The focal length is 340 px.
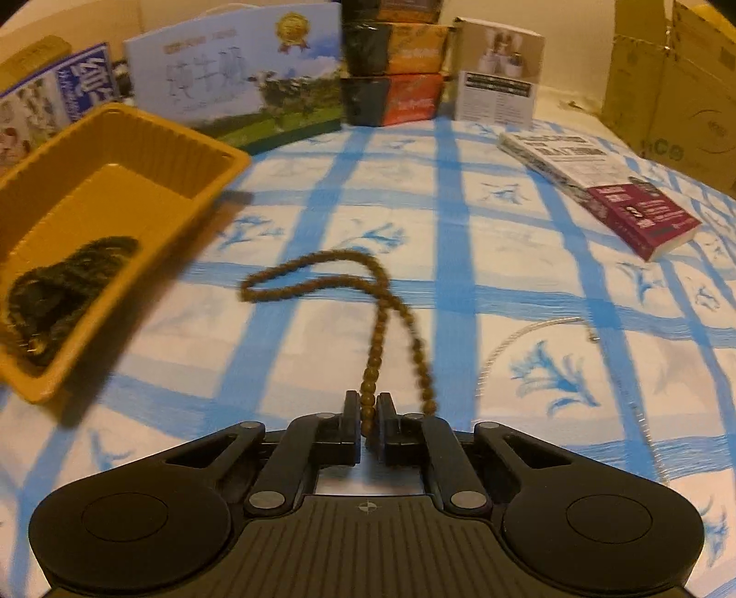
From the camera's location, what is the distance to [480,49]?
38.7 cm

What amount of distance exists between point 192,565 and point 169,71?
42.1cm

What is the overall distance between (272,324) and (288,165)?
243mm

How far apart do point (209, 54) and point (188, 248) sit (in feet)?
0.775

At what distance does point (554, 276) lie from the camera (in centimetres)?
23.6

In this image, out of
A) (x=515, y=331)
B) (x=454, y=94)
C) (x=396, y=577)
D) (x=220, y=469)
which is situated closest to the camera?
(x=396, y=577)

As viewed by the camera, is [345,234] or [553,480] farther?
[345,234]

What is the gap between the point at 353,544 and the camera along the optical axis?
0.151ft

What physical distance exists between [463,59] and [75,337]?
0.583m

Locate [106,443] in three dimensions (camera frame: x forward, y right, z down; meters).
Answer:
(0.151, -0.154, 0.075)

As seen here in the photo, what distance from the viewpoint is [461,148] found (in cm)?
40.1

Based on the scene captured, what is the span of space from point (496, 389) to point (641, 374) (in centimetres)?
11.3

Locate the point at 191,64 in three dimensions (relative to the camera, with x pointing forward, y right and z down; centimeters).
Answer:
(26.6, -19.5, -28.1)

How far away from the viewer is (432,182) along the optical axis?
330 mm

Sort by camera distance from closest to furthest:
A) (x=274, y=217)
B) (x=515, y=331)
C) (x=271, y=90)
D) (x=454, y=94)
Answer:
(x=515, y=331) → (x=274, y=217) → (x=271, y=90) → (x=454, y=94)

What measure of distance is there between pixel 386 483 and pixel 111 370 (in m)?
0.192

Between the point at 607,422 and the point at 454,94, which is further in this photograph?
the point at 454,94

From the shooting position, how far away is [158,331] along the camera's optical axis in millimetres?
208

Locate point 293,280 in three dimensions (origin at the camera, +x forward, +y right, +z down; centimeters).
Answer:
(23.9, -5.2, -2.7)

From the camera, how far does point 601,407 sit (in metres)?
0.163

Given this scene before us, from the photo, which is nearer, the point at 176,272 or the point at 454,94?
the point at 176,272

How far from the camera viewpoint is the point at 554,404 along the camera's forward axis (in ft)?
0.551

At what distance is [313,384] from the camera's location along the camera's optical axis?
18.2 cm
